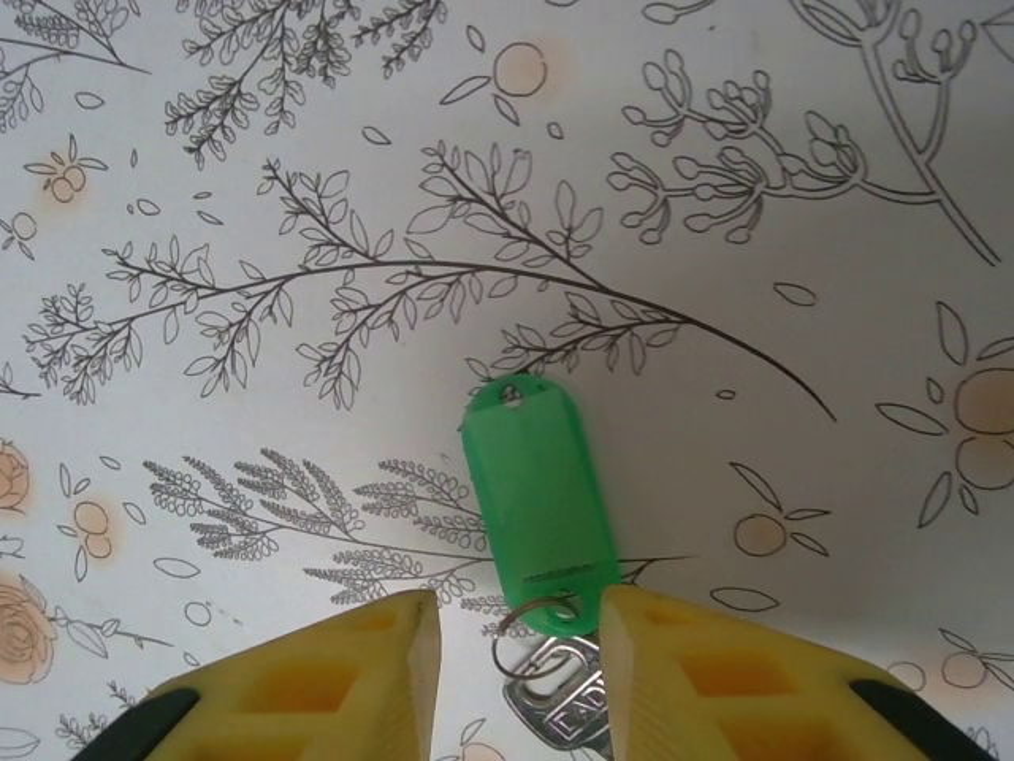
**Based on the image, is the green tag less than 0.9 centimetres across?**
no

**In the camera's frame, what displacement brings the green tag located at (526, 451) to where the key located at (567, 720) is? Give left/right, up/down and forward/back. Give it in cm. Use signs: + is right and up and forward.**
(0.8, -5.4, 1.0)

